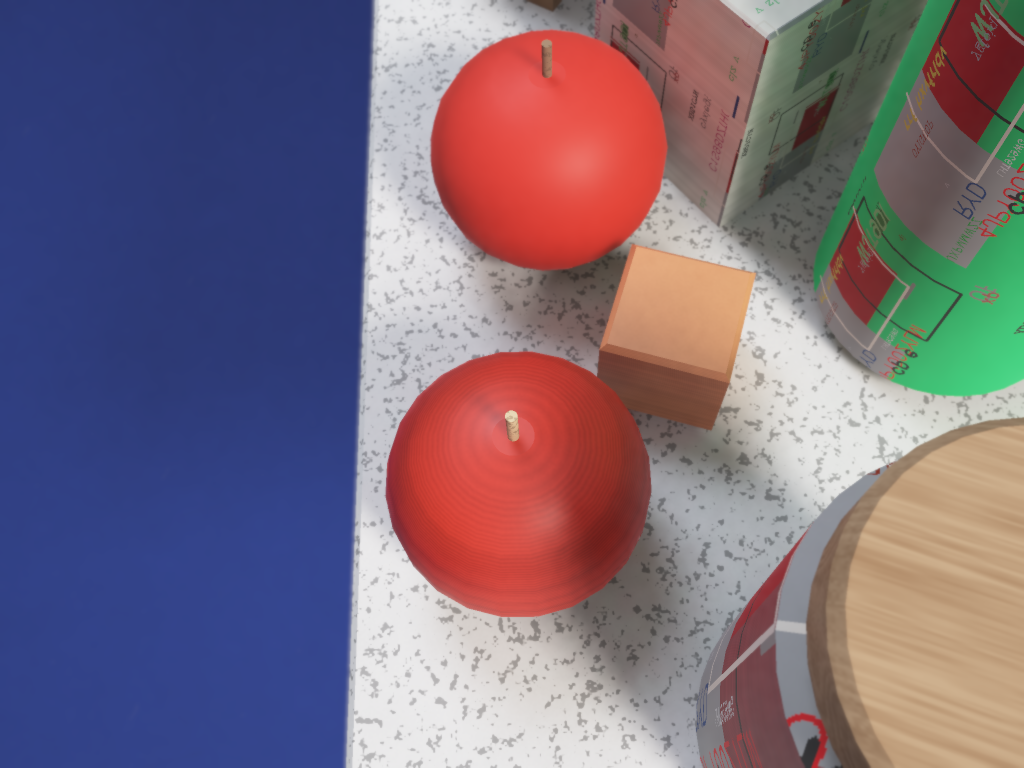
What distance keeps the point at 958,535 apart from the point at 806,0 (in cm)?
14.6

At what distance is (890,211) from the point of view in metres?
0.214

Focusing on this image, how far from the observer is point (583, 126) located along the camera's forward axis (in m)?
0.233

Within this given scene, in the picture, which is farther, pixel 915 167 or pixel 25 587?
pixel 25 587

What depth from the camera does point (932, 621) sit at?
0.399 ft

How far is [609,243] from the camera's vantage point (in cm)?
25.3

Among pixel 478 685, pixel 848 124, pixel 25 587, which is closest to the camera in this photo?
pixel 478 685

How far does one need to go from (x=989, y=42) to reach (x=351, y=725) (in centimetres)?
19.8

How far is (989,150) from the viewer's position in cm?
18.0

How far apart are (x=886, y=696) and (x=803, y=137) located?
0.637 ft

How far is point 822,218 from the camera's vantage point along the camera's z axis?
28.6cm

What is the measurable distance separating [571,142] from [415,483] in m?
0.093

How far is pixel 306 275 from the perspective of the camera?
1153 millimetres

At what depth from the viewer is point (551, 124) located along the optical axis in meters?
0.232

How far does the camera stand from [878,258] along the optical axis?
0.743ft

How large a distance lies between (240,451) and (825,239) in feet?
2.928

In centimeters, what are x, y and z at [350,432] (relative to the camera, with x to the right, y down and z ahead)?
(-18.1, 5.4, 106.0)

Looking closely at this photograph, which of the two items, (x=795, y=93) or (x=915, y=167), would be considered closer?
(x=915, y=167)

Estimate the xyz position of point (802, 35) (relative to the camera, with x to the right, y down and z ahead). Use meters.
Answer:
(0.069, -0.083, 0.226)

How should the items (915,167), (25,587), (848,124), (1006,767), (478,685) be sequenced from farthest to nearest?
1. (25,587)
2. (848,124)
3. (478,685)
4. (915,167)
5. (1006,767)

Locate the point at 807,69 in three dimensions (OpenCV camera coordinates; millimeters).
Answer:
(75, -80, 242)

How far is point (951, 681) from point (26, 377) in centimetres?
117.0
